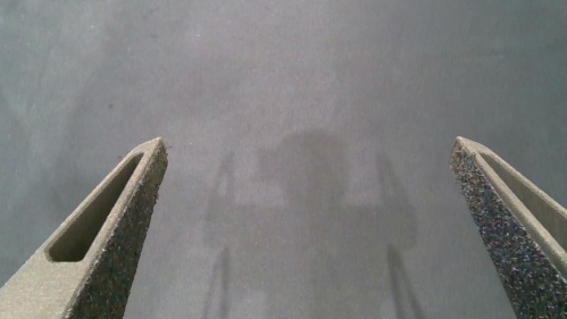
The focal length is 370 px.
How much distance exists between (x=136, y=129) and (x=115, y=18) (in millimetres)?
114

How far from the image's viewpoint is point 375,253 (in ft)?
0.74

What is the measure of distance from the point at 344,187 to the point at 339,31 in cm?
13.3

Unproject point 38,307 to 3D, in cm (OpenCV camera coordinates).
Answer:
(-4.5, 2.7, 6.6)

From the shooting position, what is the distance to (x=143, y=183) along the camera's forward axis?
103 mm

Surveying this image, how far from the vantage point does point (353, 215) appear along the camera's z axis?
237 mm

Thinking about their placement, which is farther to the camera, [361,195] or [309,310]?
[361,195]

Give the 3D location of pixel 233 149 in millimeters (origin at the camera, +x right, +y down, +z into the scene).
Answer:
(-35, -7, 258)

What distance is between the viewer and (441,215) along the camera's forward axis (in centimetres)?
23.6

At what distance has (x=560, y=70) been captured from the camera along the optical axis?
0.917 feet

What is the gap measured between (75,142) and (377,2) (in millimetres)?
262

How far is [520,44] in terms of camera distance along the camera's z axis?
0.951 feet

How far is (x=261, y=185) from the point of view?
24.7 centimetres

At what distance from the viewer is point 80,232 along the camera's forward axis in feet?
0.28

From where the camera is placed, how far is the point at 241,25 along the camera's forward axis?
30.4cm

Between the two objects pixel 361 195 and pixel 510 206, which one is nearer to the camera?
pixel 510 206

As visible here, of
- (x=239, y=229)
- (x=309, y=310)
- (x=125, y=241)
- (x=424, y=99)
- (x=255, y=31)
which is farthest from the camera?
(x=255, y=31)

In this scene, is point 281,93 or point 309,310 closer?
point 309,310

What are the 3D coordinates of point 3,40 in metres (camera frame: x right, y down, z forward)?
(-0.236, -0.101, 0.304)

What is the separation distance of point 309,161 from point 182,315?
125 millimetres

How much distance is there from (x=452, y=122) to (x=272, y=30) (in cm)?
15.6

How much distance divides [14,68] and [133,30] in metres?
0.10

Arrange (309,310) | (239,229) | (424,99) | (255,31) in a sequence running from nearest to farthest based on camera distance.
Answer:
(309,310)
(239,229)
(424,99)
(255,31)
